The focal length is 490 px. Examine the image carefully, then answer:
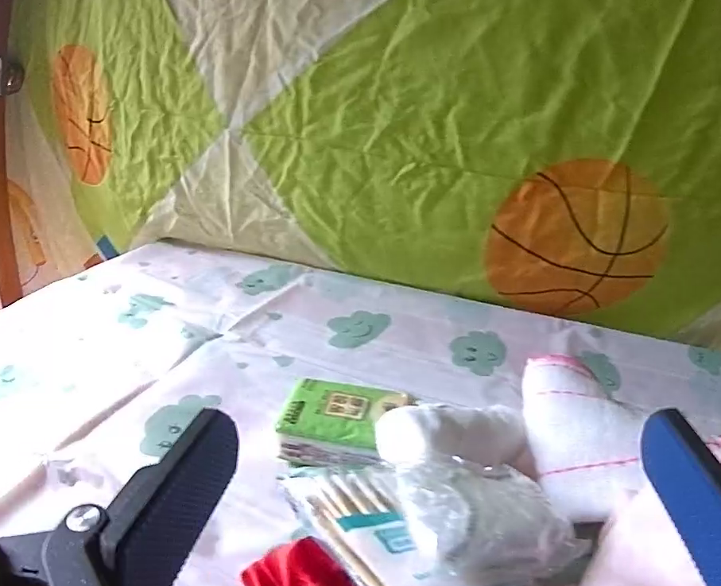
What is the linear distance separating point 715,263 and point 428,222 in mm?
251

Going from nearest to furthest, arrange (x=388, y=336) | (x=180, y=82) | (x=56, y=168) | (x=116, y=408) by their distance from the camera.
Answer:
(x=116, y=408)
(x=388, y=336)
(x=180, y=82)
(x=56, y=168)

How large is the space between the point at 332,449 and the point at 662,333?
1.069 feet

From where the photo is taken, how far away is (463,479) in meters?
0.174

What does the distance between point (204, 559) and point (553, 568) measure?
142mm

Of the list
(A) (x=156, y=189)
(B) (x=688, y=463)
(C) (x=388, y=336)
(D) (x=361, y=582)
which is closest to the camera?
(B) (x=688, y=463)

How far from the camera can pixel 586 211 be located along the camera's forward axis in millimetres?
342

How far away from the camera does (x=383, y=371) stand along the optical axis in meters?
0.335

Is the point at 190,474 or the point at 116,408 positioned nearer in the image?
the point at 190,474

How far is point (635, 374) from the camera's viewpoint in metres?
0.336

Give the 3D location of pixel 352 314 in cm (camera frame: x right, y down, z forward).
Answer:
(-0.7, 1.8, 41.2)

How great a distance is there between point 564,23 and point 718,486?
334mm

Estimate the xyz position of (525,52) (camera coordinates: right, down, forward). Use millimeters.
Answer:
(116, -177, 311)

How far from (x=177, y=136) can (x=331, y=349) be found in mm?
275

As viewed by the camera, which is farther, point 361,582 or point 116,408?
point 116,408

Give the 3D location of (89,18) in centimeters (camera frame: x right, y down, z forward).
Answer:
(-33.2, -30.7, 43.7)

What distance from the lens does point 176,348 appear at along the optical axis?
1.105 feet

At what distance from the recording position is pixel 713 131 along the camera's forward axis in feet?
0.908

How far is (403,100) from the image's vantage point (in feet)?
1.181

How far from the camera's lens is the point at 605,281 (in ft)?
1.210

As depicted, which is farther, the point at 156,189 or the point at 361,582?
the point at 156,189

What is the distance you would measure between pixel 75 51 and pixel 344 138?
1.248ft

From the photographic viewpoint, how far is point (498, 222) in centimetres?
37.3
